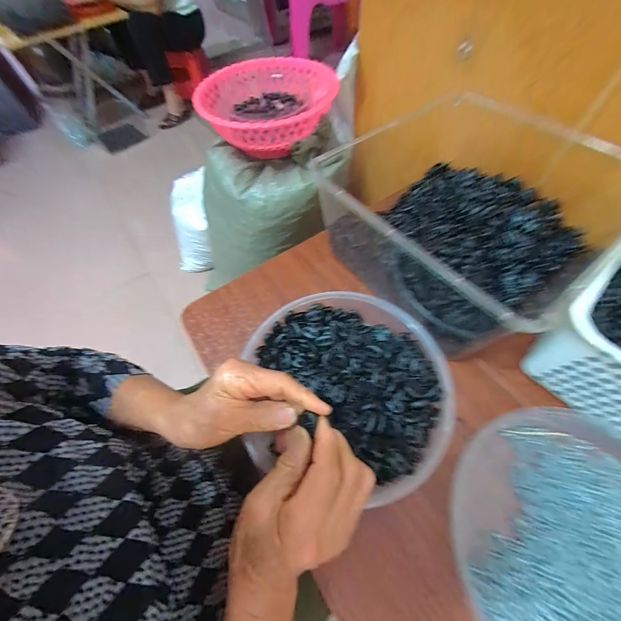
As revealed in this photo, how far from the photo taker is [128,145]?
1675 millimetres

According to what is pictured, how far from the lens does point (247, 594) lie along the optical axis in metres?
0.18

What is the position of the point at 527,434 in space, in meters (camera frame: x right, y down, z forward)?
(0.233, 0.133, 0.290)

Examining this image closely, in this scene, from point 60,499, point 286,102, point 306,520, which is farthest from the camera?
point 286,102

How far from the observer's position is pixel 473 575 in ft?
0.77

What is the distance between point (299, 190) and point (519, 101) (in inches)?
15.12

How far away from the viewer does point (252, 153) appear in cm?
60.5

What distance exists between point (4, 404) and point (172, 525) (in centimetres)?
17.0

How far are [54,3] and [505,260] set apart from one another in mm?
2246

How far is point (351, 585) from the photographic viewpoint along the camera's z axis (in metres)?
0.24

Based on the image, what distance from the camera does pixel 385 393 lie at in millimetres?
279

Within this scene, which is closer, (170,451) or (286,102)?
(170,451)

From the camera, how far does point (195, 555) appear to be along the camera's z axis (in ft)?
0.82

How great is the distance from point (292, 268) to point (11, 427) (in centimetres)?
33.0

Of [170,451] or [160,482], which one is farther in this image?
[170,451]

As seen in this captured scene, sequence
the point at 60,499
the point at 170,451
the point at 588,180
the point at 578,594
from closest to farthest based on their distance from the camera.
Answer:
the point at 60,499 → the point at 578,594 → the point at 170,451 → the point at 588,180

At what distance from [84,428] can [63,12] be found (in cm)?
213.8

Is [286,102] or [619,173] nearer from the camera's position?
[619,173]

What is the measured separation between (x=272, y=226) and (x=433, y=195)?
34.6cm

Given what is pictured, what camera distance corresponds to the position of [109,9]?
3.965 ft

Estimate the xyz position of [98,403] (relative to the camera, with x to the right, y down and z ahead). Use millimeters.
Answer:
(-214, 94, 274)

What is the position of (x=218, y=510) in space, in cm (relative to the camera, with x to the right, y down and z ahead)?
(-9.8, 21.2, 28.9)

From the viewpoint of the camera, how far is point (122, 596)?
0.18 metres
